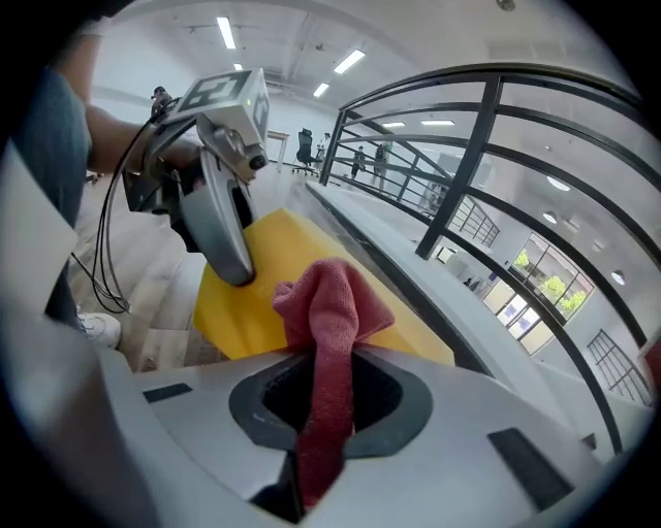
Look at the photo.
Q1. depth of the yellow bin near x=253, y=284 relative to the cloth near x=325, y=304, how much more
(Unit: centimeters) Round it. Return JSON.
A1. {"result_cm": 4}

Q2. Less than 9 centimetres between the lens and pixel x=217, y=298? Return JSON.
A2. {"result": false}

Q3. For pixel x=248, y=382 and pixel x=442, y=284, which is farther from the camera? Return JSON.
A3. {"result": "pixel x=442, y=284"}

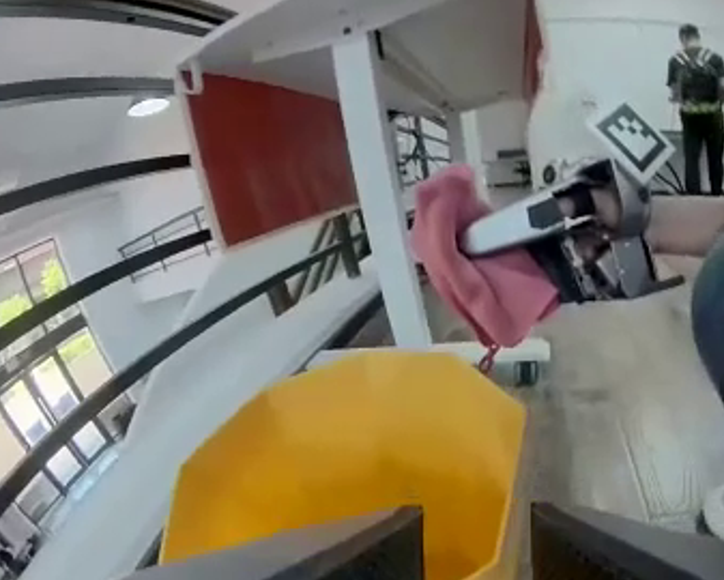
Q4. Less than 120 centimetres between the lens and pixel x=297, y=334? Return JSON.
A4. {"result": true}

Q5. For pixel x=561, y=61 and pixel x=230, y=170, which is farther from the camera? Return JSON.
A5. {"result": "pixel x=561, y=61"}

